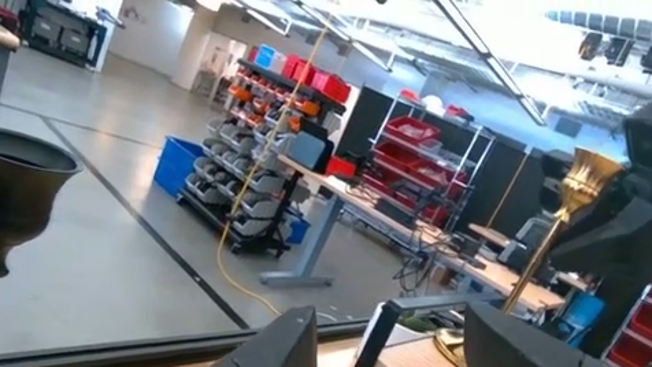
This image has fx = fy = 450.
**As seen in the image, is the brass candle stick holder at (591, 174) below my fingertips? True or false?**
false

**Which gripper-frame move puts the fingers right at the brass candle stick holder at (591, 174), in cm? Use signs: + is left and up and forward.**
[-14.1, 0.3, 18.3]

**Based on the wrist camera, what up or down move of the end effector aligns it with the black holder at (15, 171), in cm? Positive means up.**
3.2

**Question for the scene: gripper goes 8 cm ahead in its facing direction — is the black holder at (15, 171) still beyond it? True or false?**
false

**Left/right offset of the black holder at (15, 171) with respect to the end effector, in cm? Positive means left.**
11.1

